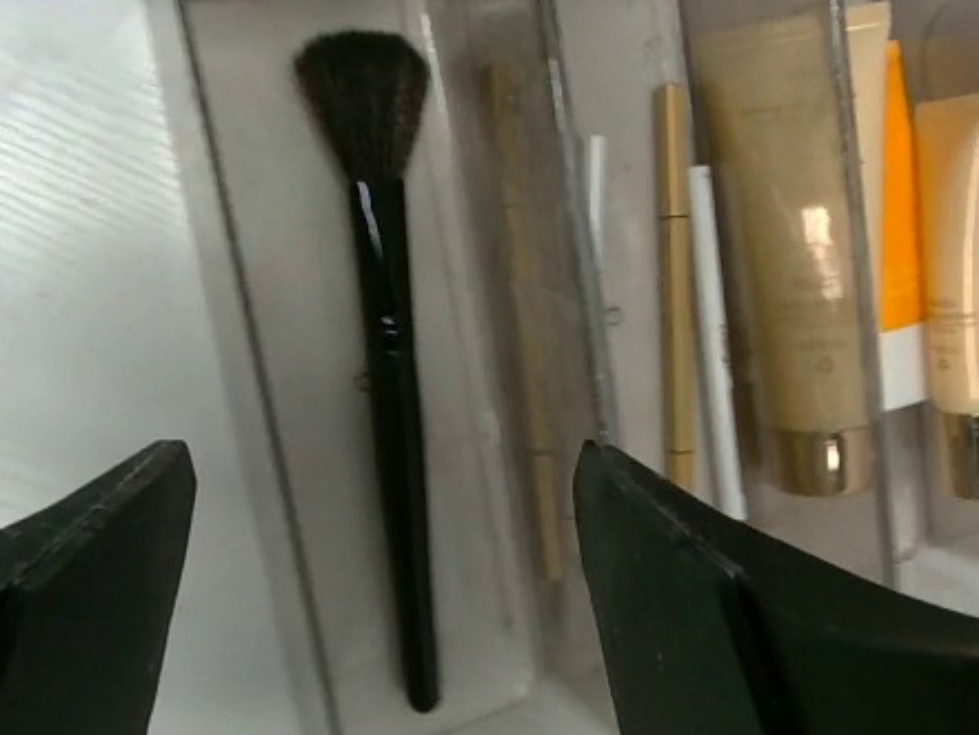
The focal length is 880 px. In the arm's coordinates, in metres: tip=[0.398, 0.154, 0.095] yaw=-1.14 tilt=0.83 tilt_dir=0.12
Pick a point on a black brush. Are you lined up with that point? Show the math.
Black brush: pixel (365, 81)
Going straight down, the gripper lands at: (274, 392)
Offset right in the image ~ 0.023 m
Offset up in the image ~ 0.082 m
Image right, in the arm's axes = (cos(yaw), sin(yaw)) = (cos(-1.14), sin(-1.14)) = (0.418, -0.909)
Image up, in the arm's axes = (-sin(yaw), cos(yaw)) = (0.909, 0.418)
Move = offset right * image right + offset up * image up = 0.023 * (0.418, -0.909) + 0.082 * (0.909, 0.418) = (0.084, 0.013) m
Target = tip + move = (0.398, 0.154) + (0.084, 0.013) = (0.482, 0.167) m
Distance to move = sqrt(0.084**2 + 0.013**2) = 0.085 m
Lined up (within 0.02 m)? 0.085 >= 0.02, so no
